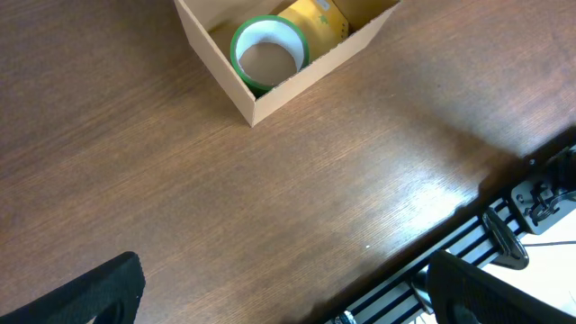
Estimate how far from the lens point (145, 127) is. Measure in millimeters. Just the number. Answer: 349
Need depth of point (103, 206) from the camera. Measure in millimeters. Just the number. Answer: 333
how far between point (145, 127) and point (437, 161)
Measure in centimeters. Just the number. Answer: 38.0
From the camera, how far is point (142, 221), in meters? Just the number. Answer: 0.337
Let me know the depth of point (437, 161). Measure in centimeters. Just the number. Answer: 39.7
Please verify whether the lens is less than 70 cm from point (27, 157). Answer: yep
